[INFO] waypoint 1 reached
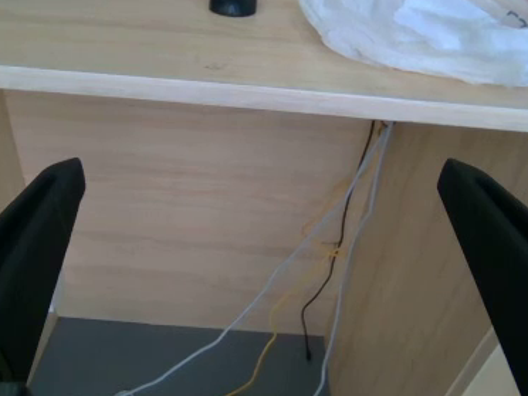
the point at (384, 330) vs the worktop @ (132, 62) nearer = the worktop @ (132, 62)
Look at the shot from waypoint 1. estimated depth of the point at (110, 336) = 51.0 in
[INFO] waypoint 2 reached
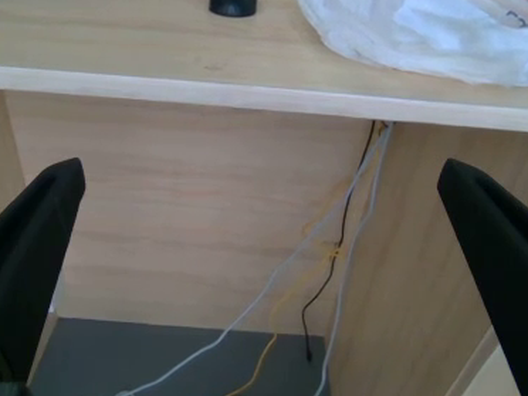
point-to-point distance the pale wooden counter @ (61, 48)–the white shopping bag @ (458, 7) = 12.1 in
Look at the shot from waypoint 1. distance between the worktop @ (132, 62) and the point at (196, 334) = 43.3 in
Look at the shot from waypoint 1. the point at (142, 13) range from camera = 17.1 in
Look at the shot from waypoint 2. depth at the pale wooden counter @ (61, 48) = 14.2 in
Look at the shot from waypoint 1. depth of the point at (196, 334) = 52.1 in
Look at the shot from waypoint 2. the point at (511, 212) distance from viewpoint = 4.6 in
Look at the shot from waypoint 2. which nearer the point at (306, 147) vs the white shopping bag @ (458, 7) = the white shopping bag @ (458, 7)
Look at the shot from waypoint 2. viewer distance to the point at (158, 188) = 41.4 in
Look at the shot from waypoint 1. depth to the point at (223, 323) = 53.6 in
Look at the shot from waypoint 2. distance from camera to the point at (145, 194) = 41.9 in
